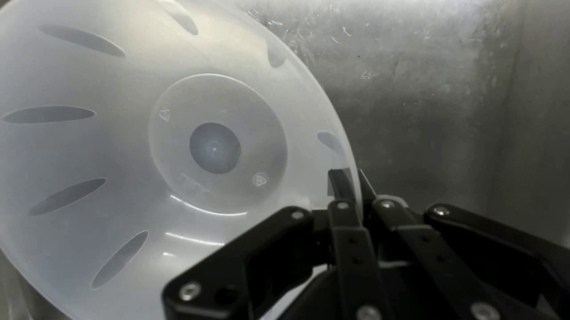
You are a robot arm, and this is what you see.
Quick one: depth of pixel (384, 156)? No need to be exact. Approximately 0.28 m
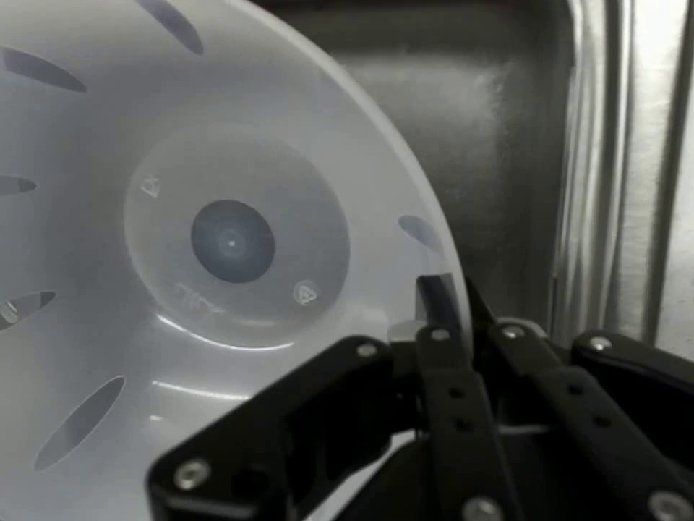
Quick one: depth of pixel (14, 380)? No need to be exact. Approximately 0.22 m
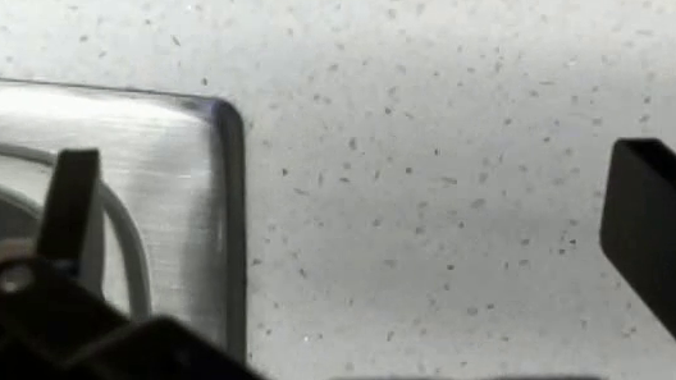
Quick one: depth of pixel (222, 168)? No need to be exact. Approximately 0.31 m
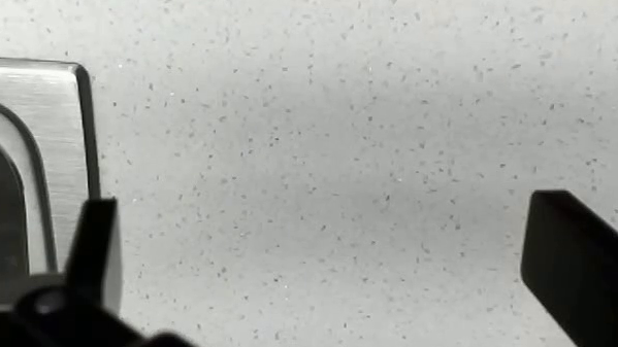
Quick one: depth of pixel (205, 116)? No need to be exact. Approximately 0.42 m
